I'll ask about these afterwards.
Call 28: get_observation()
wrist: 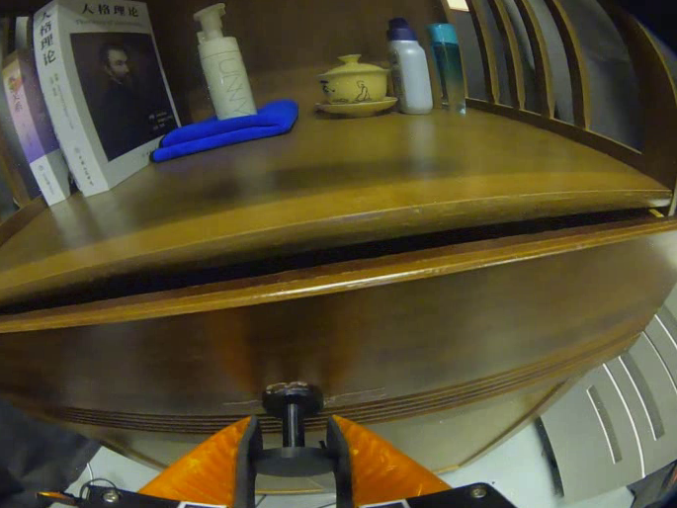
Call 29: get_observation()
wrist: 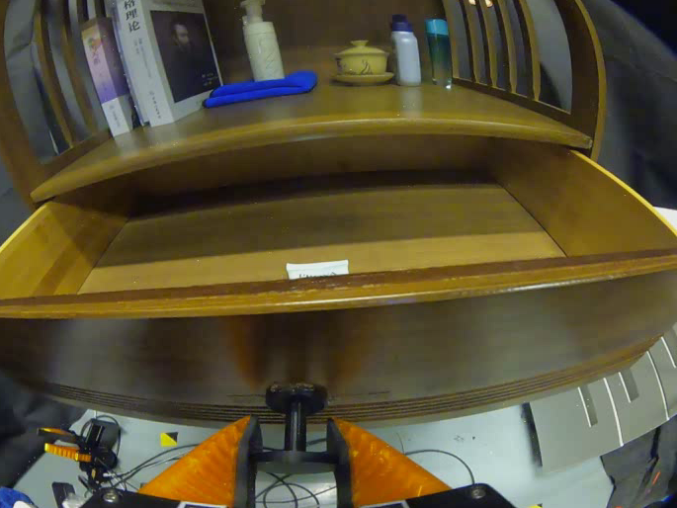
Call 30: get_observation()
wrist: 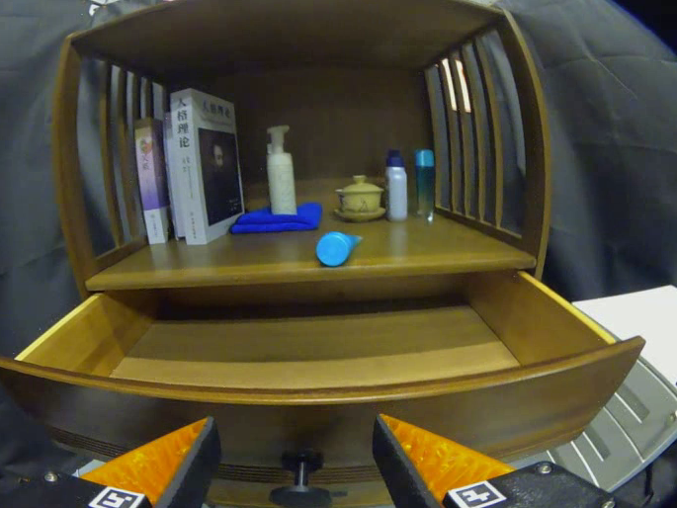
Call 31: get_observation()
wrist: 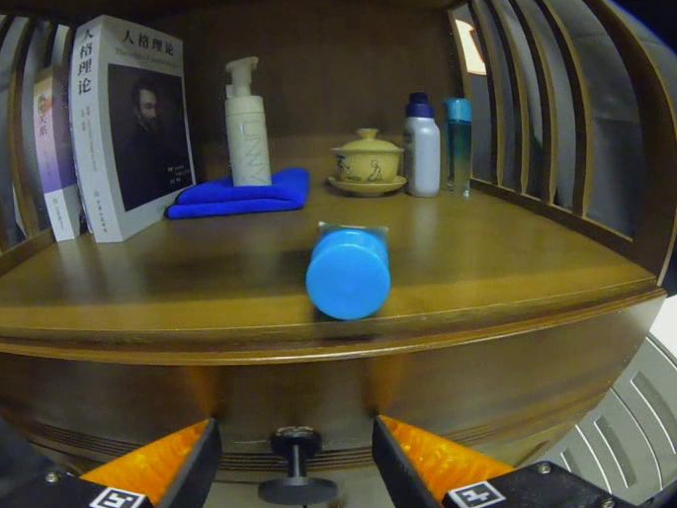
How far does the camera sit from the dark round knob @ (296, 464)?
0.106 m.

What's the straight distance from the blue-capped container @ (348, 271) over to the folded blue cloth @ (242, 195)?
0.212 m.

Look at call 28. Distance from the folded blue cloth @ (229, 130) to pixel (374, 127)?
0.127 m.

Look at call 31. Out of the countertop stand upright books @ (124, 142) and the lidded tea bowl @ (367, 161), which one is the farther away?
The lidded tea bowl.

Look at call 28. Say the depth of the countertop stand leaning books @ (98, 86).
0.189 m.

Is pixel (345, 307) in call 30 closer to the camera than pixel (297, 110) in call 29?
Nope.

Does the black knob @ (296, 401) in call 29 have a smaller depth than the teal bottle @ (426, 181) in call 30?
Yep.

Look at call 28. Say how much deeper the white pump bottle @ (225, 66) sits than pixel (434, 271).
0.166 m.

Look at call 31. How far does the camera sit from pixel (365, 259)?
0.111 m.

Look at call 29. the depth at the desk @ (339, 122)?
0.207 m.

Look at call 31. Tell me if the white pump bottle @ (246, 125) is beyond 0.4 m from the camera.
Nope.

